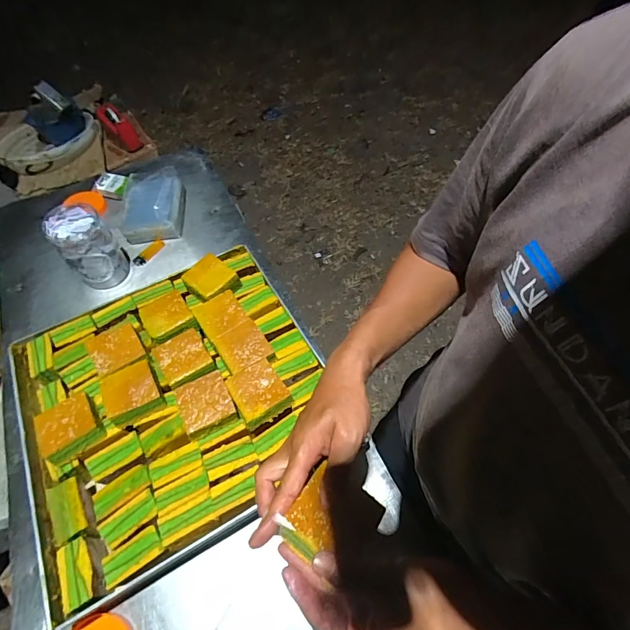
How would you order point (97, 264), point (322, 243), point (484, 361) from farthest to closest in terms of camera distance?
point (322, 243)
point (97, 264)
point (484, 361)

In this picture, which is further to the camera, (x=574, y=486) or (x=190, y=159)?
(x=190, y=159)

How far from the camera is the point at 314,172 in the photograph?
2223 mm

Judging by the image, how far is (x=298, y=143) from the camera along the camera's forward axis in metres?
2.373

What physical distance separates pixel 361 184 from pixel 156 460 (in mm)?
1904

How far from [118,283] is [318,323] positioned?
38.53 inches

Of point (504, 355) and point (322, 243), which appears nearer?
point (504, 355)

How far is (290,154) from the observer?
2331 millimetres

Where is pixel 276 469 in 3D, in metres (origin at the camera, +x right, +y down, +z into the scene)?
(-0.036, 0.144, 0.355)

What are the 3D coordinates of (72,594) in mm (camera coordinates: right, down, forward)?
(-291, 335, 458)

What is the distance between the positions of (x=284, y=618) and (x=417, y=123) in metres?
2.445

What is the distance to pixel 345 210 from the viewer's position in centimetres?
202.9

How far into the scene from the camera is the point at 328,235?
1.937m

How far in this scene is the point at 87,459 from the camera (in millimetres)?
544

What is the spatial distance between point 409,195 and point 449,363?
1.847m

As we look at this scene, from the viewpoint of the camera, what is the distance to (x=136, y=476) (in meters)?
0.524

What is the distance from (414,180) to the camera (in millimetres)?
2082

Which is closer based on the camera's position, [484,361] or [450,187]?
[484,361]

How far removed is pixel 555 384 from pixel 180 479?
47.4 cm

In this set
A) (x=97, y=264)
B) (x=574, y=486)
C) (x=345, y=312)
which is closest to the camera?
(x=574, y=486)

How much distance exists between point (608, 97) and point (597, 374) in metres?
0.154

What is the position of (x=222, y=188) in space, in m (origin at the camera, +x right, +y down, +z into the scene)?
(-0.235, -0.320, 0.966)

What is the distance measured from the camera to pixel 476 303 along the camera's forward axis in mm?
329
